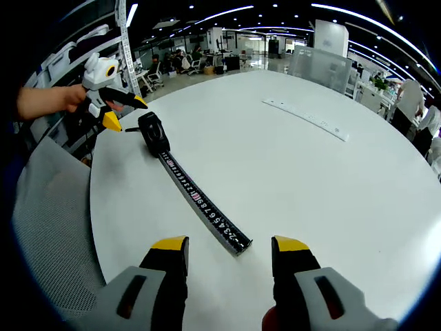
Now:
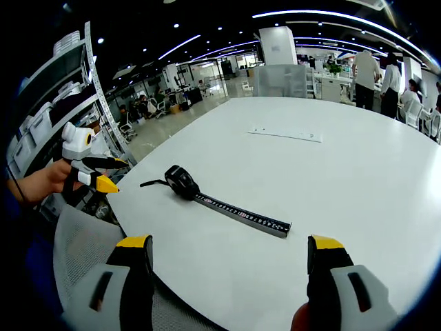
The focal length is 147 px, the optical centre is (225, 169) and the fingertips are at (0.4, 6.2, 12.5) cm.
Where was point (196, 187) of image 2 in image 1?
[166, 144]
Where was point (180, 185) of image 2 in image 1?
[147, 135]
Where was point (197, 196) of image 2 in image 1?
[163, 154]
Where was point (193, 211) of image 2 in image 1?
[153, 170]
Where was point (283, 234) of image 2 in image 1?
[234, 251]
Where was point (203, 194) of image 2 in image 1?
[170, 154]
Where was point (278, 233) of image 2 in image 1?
[227, 246]
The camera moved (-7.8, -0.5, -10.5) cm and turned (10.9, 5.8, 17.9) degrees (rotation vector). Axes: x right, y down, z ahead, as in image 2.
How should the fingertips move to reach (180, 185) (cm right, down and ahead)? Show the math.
Same point in image 1: (147, 135)
Lens distortion: too large to triangulate
Depth ~ 35.9 cm
Right of the camera ~ -11.6 cm
Down from the camera ~ 4.2 cm
From the fingertips = (right, down, depth) - fingertips = (-11.6, 4.2, 35.9) - (0.4, 6.2, 12.5) = (-12.0, -2.0, 23.4) cm
Between the fingers? no
